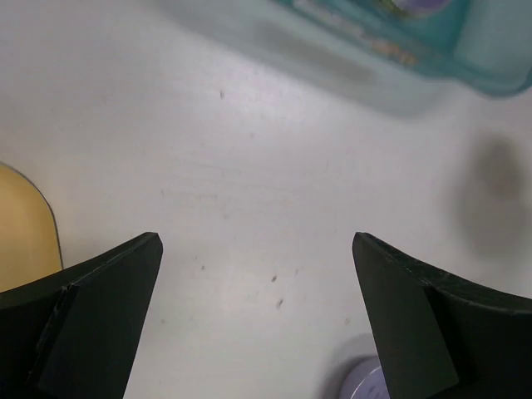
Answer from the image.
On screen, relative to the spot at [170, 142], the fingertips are lower.
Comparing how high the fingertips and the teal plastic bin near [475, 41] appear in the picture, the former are lower.
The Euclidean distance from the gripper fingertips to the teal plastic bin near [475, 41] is 0.37 meters.
